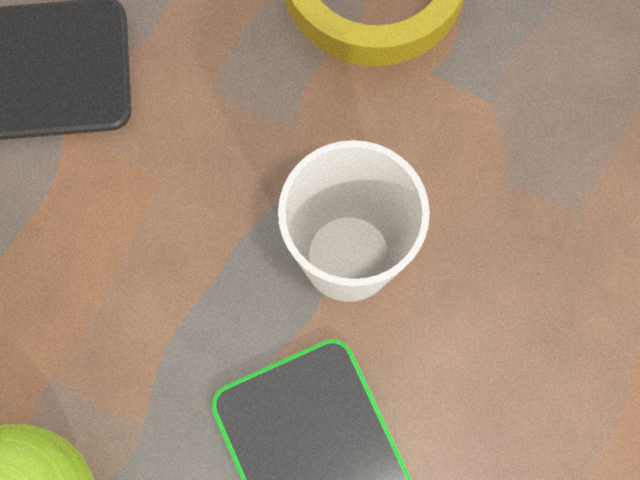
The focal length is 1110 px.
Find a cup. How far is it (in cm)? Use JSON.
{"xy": [353, 217], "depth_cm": 57.6}
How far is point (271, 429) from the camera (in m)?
0.545
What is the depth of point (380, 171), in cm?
51.6
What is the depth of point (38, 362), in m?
0.561
